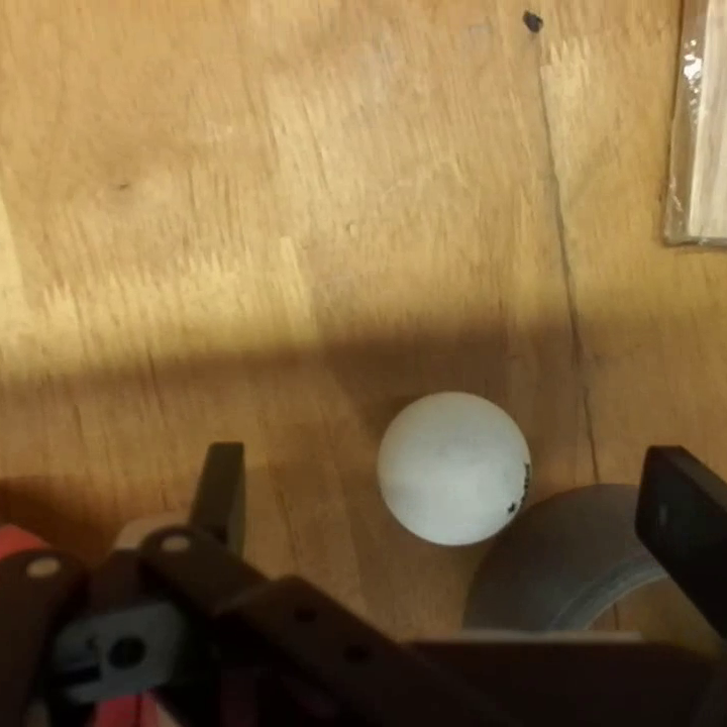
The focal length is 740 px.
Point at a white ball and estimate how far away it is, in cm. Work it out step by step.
Pixel: (451, 450)
Endpoints: (453, 392), (453, 544)
Size in pixels = 544 - 392 = 152 px
Physical size ~ 3.7 cm
Distance = focal length * physical size / size in pixels = 740 * 3.7 / 152 = 18.0 cm
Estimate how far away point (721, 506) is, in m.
0.131
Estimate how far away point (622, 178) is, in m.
0.211
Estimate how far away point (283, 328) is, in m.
0.210
